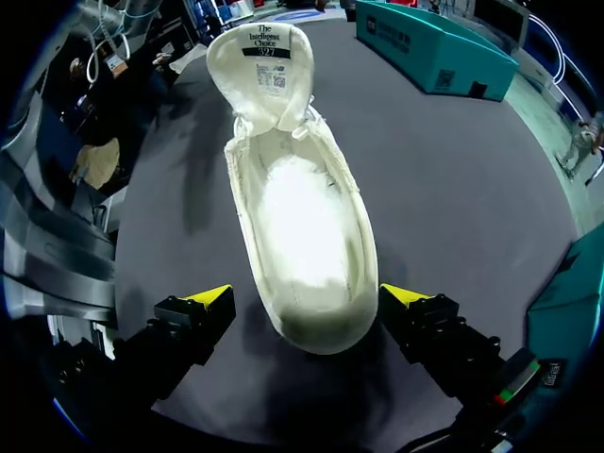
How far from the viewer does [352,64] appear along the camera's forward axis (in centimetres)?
33.1

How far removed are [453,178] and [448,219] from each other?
0.061 metres

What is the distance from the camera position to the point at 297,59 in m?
0.100

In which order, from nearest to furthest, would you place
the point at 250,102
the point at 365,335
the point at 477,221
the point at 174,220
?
the point at 250,102
the point at 365,335
the point at 477,221
the point at 174,220

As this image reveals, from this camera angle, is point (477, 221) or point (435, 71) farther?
point (435, 71)

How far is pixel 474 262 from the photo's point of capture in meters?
0.162

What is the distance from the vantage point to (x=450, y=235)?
179mm

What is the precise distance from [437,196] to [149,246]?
1.274 feet

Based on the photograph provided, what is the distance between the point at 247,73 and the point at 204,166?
0.186 m

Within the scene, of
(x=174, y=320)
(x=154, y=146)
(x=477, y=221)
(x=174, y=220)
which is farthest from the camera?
(x=154, y=146)

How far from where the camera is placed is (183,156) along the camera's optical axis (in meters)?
0.281

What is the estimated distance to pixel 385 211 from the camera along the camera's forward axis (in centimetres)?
20.0

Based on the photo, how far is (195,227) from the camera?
0.732 feet

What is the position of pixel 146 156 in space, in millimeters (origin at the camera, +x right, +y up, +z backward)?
(-338, 129, -310)

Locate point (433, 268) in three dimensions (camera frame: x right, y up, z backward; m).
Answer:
(0.130, -0.052, -0.170)

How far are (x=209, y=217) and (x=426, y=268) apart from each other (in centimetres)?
25.2

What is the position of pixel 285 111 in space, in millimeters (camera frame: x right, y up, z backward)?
(-16, 82, -140)

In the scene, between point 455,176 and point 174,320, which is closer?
point 174,320

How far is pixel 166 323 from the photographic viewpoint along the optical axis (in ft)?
0.192

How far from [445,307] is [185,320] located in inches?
4.15

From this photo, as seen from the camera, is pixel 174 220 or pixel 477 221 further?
pixel 174 220

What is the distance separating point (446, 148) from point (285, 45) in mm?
250

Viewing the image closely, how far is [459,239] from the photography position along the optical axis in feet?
0.574
